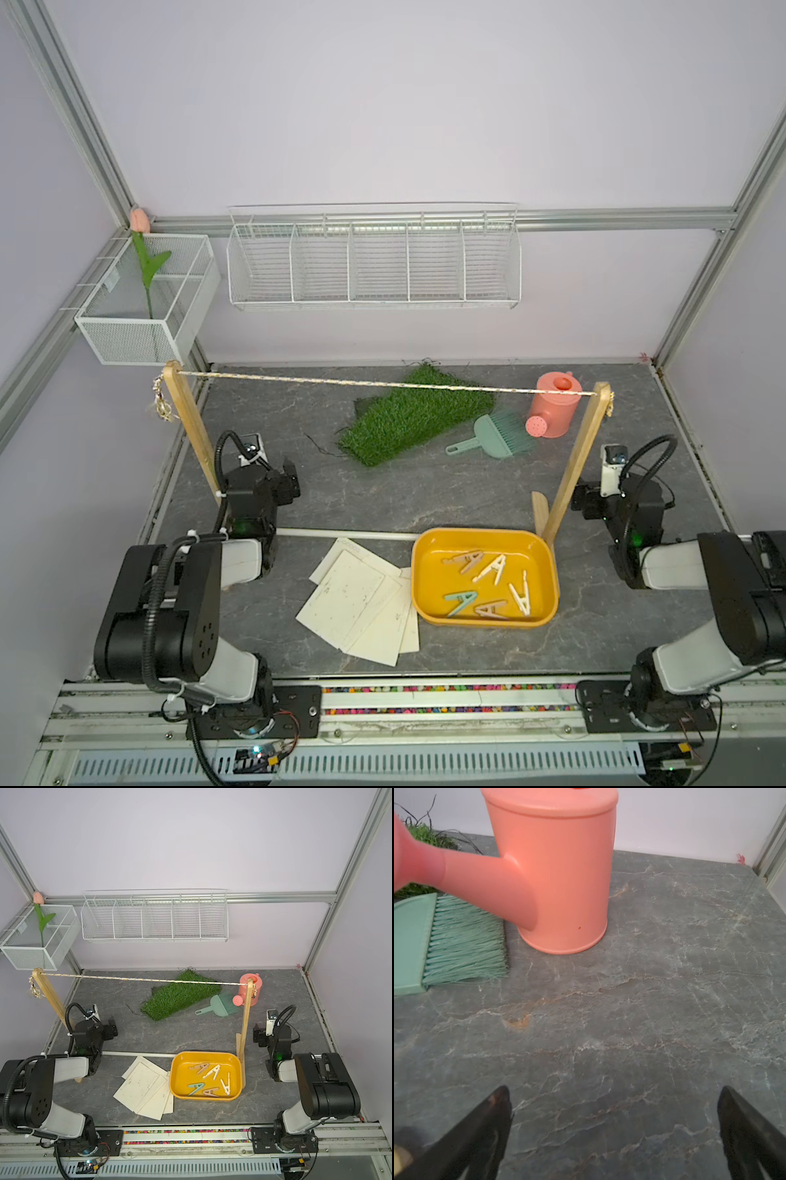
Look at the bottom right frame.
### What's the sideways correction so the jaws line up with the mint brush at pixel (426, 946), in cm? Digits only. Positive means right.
-16.5

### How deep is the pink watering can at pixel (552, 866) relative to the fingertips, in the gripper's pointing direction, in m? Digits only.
0.106

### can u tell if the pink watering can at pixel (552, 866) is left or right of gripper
left

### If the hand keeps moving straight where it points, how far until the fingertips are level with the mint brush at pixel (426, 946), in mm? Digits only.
123

